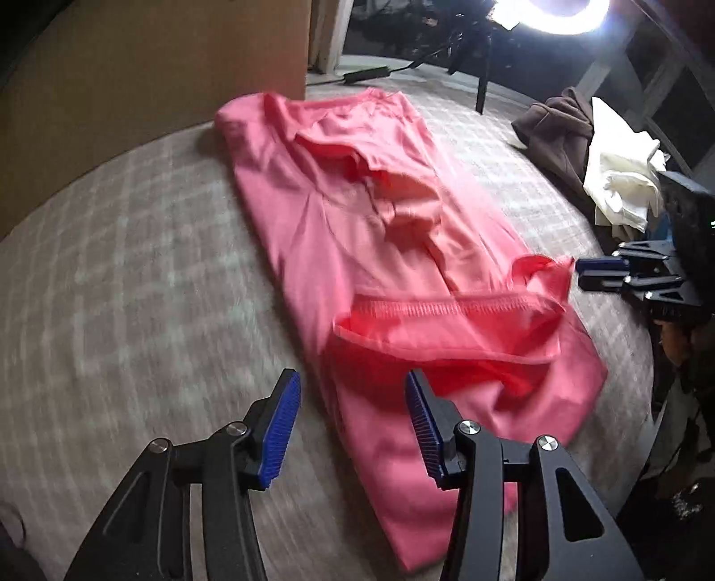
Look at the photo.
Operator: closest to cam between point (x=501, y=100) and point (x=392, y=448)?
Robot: Going with point (x=392, y=448).
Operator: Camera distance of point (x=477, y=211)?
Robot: It's roughly 8.3 inches from the lens.
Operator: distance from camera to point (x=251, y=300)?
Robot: 6.1 inches, roughly.
